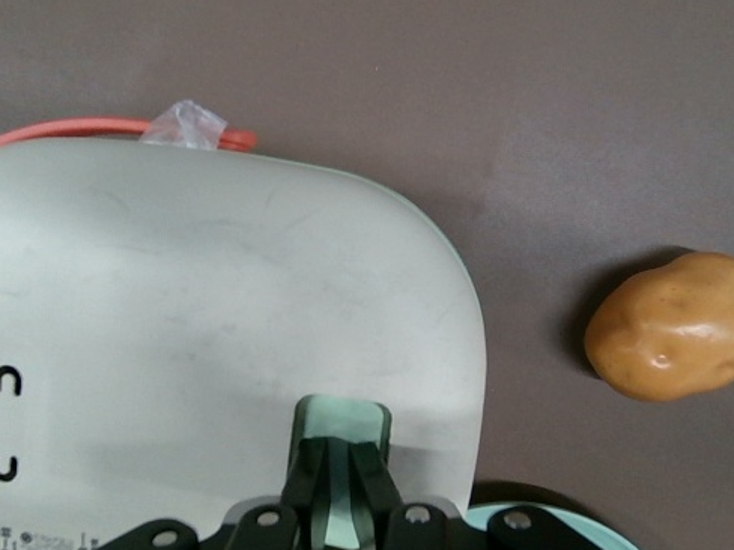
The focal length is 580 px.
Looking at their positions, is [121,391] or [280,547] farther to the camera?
[121,391]

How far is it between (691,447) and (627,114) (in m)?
0.194

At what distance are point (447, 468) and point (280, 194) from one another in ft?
0.288

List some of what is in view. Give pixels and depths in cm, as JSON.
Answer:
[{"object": "pale mint-green button", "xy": [342, 418], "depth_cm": 15.3}, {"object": "lid", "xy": [182, 332], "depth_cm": 15.5}]

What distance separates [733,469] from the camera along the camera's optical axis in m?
0.328

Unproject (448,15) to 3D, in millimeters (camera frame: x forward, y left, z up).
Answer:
(313, -45, 143)

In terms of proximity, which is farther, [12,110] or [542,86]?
[12,110]

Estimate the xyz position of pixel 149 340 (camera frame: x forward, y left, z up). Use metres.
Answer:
(0.156, 0.058, -0.017)

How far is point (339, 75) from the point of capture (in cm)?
32.3

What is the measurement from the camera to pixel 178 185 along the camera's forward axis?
158 mm

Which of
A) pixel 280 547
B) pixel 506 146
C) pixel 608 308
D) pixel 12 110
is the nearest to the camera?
pixel 280 547

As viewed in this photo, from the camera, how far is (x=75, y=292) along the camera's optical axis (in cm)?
15.6

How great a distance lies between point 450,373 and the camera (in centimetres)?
15.5

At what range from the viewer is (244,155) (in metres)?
0.173

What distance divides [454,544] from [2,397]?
0.428 ft

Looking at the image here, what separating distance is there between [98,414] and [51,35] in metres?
0.274

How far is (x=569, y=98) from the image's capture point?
0.312m

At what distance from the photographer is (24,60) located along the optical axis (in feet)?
1.116
